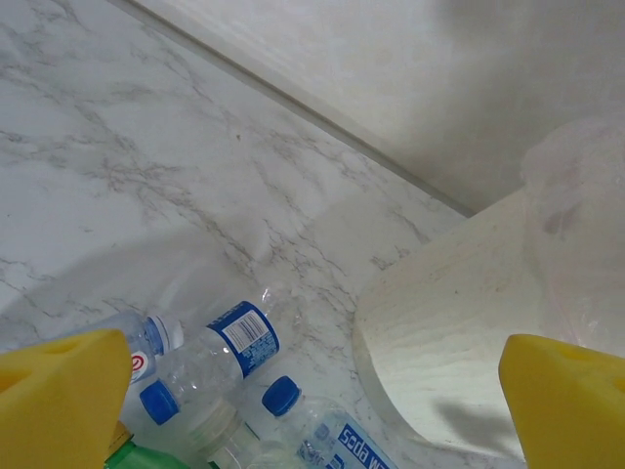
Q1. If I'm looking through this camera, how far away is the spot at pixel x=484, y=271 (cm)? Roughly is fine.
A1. 29

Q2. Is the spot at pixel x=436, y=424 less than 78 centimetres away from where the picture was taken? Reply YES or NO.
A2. YES.

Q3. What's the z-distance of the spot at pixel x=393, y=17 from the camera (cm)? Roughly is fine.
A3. 44

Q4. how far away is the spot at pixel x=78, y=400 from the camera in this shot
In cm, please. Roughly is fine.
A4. 8

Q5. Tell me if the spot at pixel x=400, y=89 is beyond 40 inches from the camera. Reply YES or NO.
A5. NO.

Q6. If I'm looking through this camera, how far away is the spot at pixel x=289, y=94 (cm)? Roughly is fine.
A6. 55

